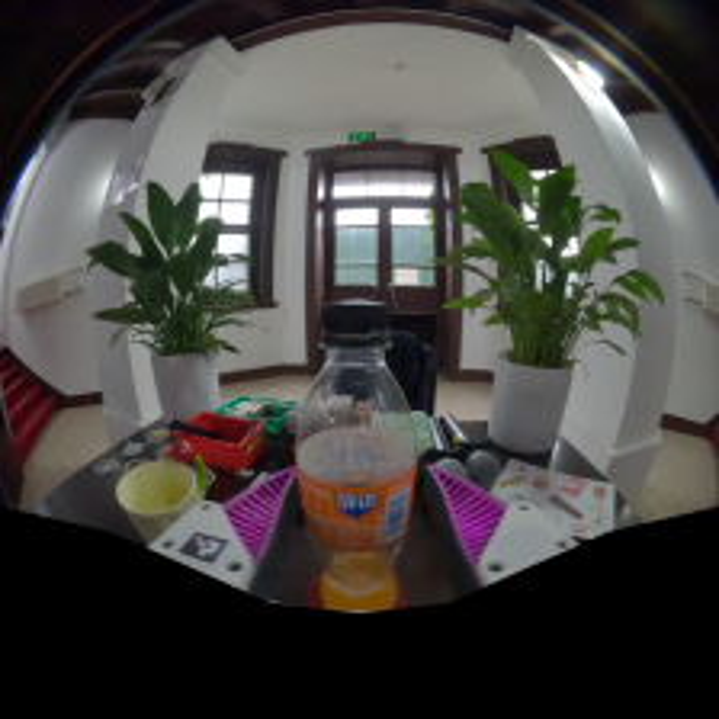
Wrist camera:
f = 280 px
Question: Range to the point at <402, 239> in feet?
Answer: 11.0 ft

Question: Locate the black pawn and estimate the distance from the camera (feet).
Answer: Black pawn not visible

